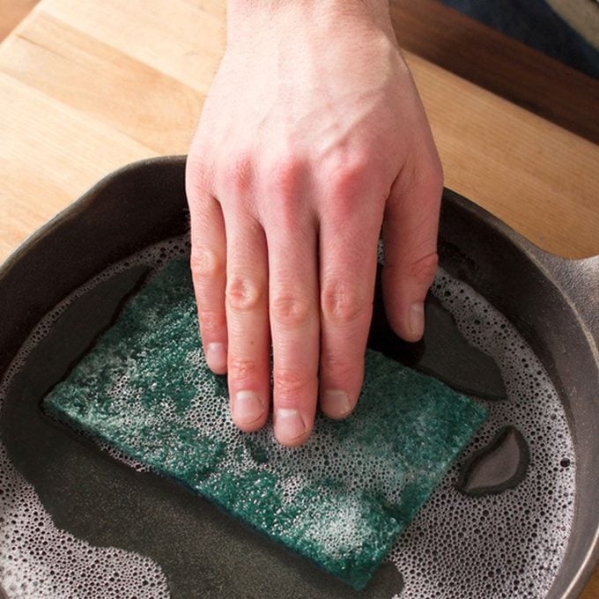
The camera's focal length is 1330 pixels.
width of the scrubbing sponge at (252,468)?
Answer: roughly 8.4 cm
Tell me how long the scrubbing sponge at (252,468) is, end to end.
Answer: roughly 15.0 cm
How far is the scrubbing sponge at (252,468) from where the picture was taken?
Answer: roughly 52.9 cm
